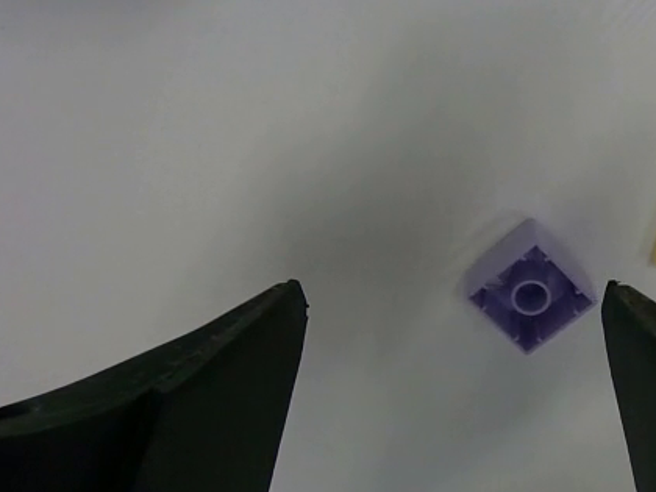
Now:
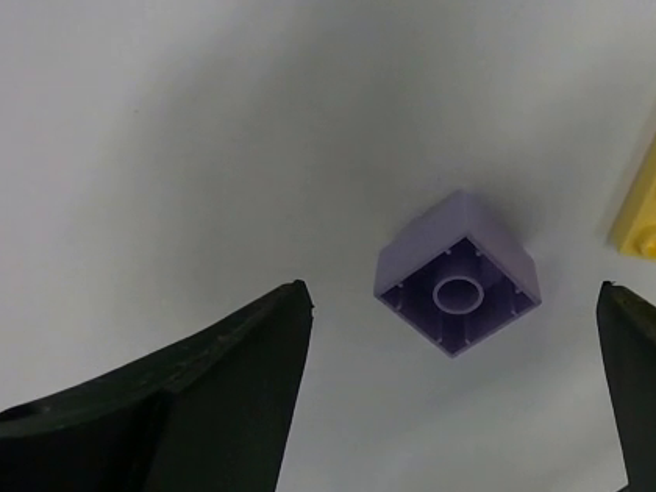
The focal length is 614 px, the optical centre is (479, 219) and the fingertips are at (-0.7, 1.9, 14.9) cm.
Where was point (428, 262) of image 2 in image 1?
[506, 267]
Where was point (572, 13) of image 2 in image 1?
[607, 80]
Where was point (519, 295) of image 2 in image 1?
[579, 296]
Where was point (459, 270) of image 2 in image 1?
[531, 275]
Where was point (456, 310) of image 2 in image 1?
[530, 311]
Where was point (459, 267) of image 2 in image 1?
[531, 273]
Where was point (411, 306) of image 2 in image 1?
[494, 307]
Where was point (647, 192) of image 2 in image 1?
out of view
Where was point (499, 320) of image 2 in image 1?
[564, 319]
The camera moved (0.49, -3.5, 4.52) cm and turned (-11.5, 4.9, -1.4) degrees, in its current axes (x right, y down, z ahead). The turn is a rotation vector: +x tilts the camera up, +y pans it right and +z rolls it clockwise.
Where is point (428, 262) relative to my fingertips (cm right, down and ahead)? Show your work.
In image 1: (506, 267)
Lens distortion: small
Corrected for the turn = (506, 267) rotated by (11.5, -4.9, 1.4) degrees = (454, 143)
Shift in y = 143 − 262 = -119 px
Pixels from centre = 143 − 219 = -76 px
Depth = (focal length × move down − pixels from centre × move ahead) ÷ shift = (614 × (-3.5) − (-76) × 4.52) ÷ (-119) = (-2149 − (-343.52)) ÷ (-119) = -1805.48 ÷ (-119) = 15.2 cm
Right of the camera = (x − centre x) × depth ÷ focal length = (428 − 479) × 15.2 ÷ 614 = -1.3 cm
Down from the camera = (y − centre y) × depth ÷ focal length = (262 − 219) × 15.2 ÷ 614 = 1.1 cm
Offset = (right, down, depth) − fingertips = (-1.3, 1.1, 15.2) − (-0.7, 1.9, 14.9) = (-0.6, -0.8, 0.3) cm
Is that point where the fingertips would close? maybe
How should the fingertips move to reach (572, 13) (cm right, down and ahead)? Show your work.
In image 1: (607, 80)
Lens distortion: small
Corrected for the turn = (607, 80) rotated by (11.5, -4.9, 1.4) degrees = (565, -52)
Shift in y = -52 − 13 = -65 px
Pixels from centre = -52 − 219 = -271 px
Depth = (focal length × move down − pixels from centre × move ahead) ÷ shift = (614 × (-3.5) − (-271) × 4.52) ÷ (-65) = (-2149 − (-1224.92)) ÷ (-65) = -924.08 ÷ (-65) = 14.2 cm
Right of the camera = (x − centre x) × depth ÷ focal length = (572 − 479) × 14.2 ÷ 614 = 2.2 cm
Down from the camera = (y − centre y) × depth ÷ focal length = (13 − 219) × 14.2 ÷ 614 = -4.8 cm
Offset = (right, down, depth) − fingertips = (2.2, -4.8, 14.2) − (-0.7, 1.9, 14.9) = (2.9, -6.7, -0.7) cm
Is that point where the fingertips would close? no
